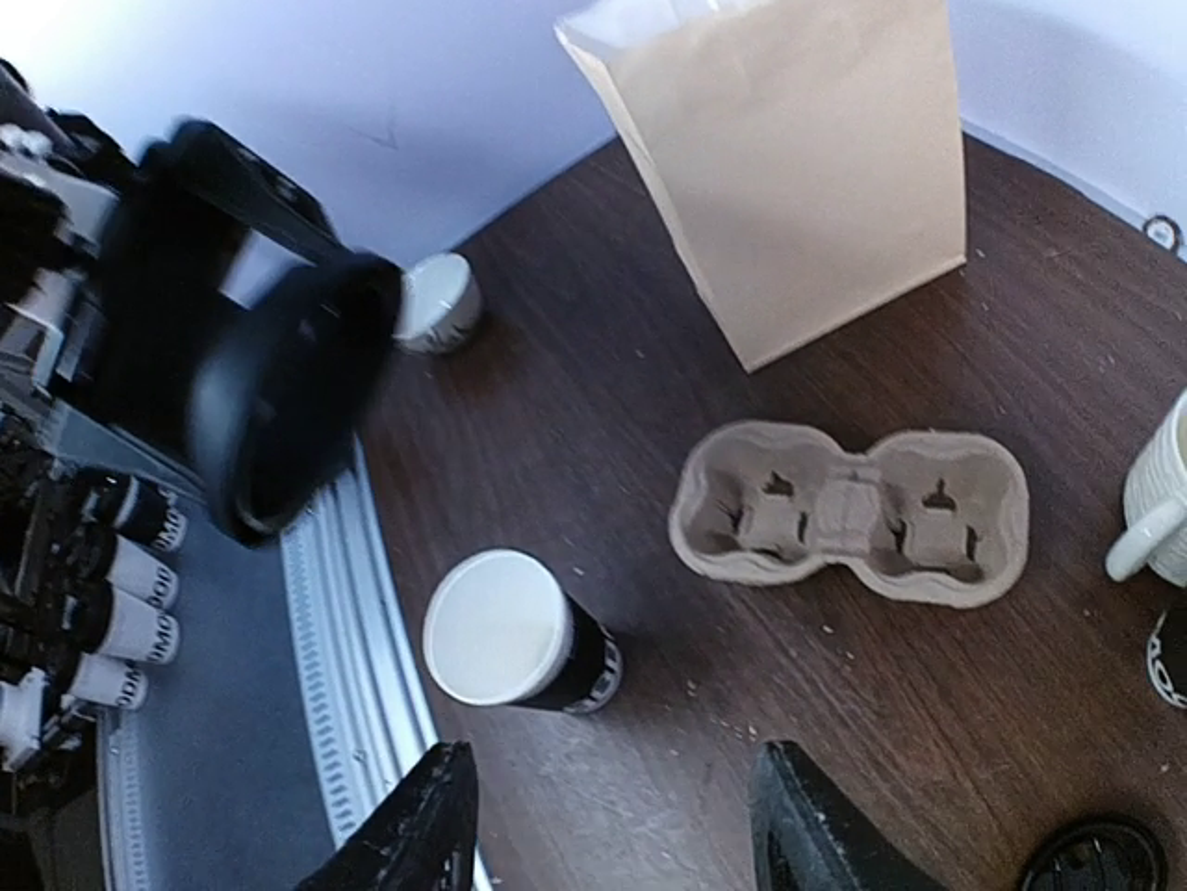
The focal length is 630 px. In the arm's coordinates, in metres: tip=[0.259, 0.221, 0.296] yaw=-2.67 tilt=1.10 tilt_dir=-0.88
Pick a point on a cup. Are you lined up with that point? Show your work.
Cup: at (509, 639)
Spot straight below the gripper: (810, 811)
Offset right in the image ≈ -0.131 m
Offset up in the image ≈ 0.095 m
Image right, in the arm's axes = (cos(yaw), sin(yaw)) = (cos(-2.67), sin(-2.67)) = (-0.891, -0.454)
Image up, in the arm's axes = (-sin(yaw), cos(yaw)) = (0.454, -0.891)
Move = offset right · image right + offset up · image up = -0.131 · (-0.891, -0.454) + 0.095 · (0.454, -0.891) = (0.160, -0.025) m
Target = tip + move = (0.259, 0.221) + (0.160, -0.025) = (0.419, 0.196) m
Distance to move = √(0.160² + (-0.025)²) = 0.162 m
Lined up (within 0.02 m)? 0.162 ≥ 0.02, so no
